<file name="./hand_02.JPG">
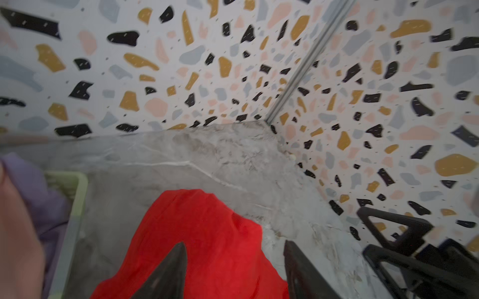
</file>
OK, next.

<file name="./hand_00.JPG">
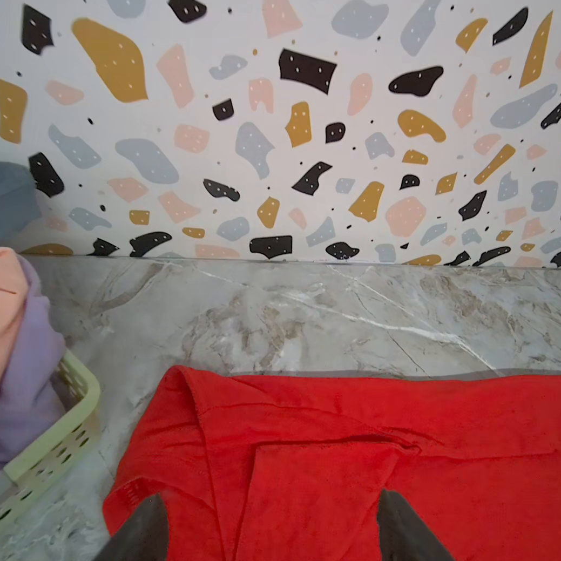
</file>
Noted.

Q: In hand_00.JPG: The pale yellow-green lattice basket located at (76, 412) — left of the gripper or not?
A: Yes.
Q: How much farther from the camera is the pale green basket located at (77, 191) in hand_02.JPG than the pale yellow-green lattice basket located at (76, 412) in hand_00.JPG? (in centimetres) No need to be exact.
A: 7 cm.
